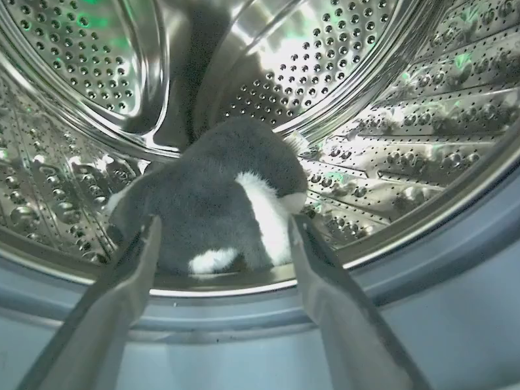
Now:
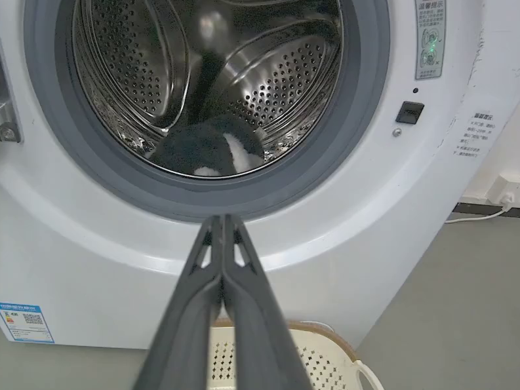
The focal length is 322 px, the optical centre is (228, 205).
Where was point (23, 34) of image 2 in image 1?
out of view
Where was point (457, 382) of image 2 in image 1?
out of view
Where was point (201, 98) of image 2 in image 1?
[196, 81]
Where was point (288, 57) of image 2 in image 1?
[340, 0]
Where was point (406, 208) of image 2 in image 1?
out of view
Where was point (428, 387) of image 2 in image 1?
out of view
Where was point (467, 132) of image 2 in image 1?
out of view
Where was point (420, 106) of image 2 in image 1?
out of view
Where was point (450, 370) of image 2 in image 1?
out of view
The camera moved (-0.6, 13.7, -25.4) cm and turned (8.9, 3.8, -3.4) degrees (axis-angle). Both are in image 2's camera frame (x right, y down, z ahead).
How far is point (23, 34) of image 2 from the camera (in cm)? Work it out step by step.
Match in image 1: out of view, so can't triangulate
Depth by eye ≈ 27.8 cm
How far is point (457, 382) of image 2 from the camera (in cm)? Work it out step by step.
Match in image 1: out of view, so can't triangulate
Depth by eye ≈ 60.1 cm
